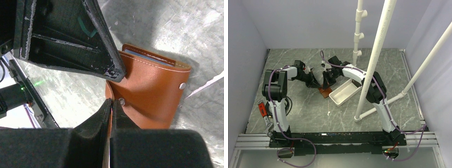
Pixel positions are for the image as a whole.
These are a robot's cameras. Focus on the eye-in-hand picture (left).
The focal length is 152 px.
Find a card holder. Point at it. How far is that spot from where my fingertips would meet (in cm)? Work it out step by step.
Where the fingertips would meet: pixel (112, 102), depth ≈ 14.9 cm
Card holder: pixel (153, 94), depth ≈ 13.5 cm
Ahead = object depth - fingertip depth = 13.5 - 14.9 = -1.4 cm
Right of the fingertips ≈ 3.6 cm
Down from the fingertips ≈ -0.9 cm
Distance = √(ahead² + right² + down²) = √((-1.4)² + 3.6² + (-0.9)²) = 4.0 cm
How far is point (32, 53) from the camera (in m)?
0.110
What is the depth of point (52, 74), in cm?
30.4
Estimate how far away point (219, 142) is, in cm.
13.1
